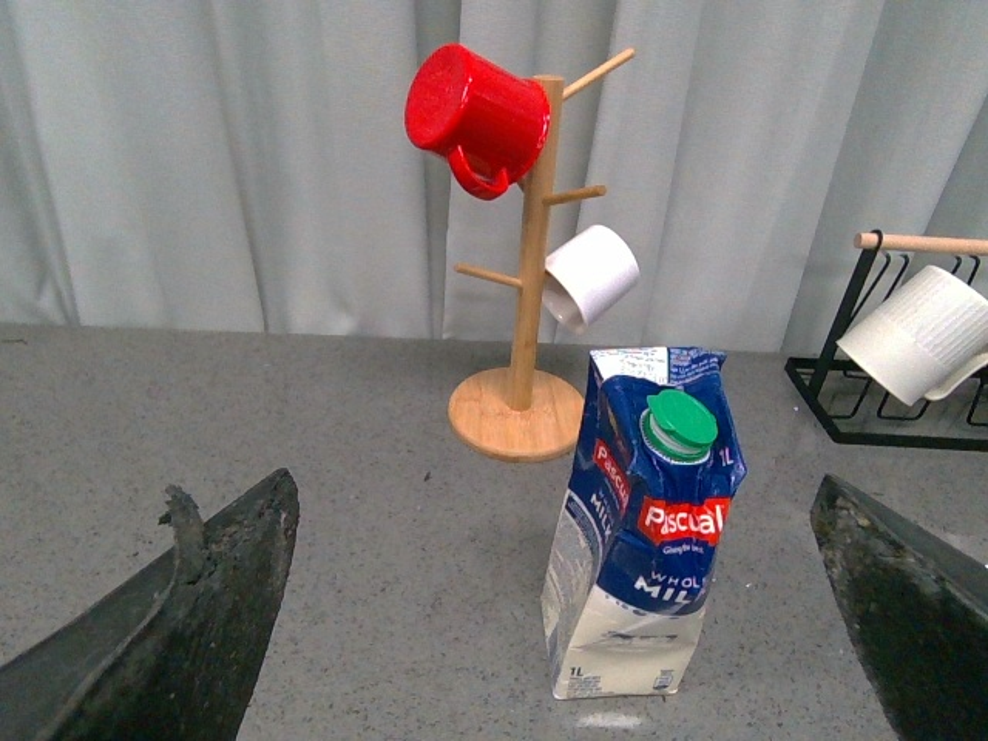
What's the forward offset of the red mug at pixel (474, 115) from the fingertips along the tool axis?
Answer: ~322 mm
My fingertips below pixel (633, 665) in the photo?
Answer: No
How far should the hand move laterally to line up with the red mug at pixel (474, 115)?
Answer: Left 21 mm
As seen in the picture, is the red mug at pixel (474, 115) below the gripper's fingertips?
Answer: No
